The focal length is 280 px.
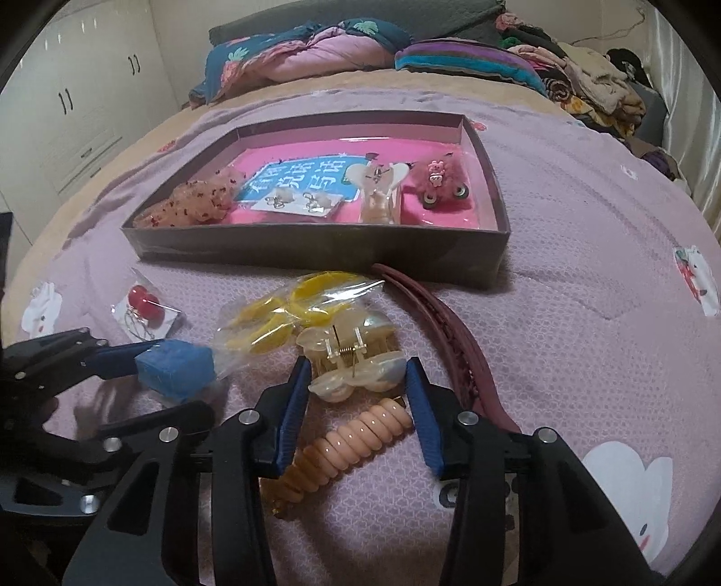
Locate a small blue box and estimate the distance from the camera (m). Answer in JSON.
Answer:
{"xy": [174, 370], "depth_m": 0.102}

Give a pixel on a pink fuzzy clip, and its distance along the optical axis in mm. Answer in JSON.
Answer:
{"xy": [440, 183], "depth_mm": 175}

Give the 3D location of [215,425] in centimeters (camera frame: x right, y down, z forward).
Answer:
(-7.0, 6.3, 11.2)

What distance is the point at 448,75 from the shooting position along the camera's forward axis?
0.748 m

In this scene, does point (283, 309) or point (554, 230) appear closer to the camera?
point (283, 309)

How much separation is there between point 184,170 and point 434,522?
366 millimetres

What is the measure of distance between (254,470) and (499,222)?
15.5cm

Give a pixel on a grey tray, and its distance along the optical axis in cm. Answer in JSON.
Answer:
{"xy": [316, 246], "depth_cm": 14.6}

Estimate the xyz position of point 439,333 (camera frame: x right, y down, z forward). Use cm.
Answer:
(3.6, 1.6, 11.9)

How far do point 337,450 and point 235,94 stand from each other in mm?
1443

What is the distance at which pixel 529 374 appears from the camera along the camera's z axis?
10.9cm

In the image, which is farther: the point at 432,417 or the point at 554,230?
the point at 554,230

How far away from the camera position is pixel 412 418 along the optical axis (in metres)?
0.107

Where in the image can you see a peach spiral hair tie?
[347, 451]

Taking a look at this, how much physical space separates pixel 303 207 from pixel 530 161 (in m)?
0.243

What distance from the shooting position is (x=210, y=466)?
0.060 m

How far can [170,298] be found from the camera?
6.44 inches

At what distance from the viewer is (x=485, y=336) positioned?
0.124m

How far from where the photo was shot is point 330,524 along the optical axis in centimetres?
8.4

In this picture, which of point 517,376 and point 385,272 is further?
point 385,272

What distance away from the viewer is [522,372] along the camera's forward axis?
0.361 feet

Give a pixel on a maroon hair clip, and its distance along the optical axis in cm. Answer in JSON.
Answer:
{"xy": [455, 343], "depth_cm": 11.2}
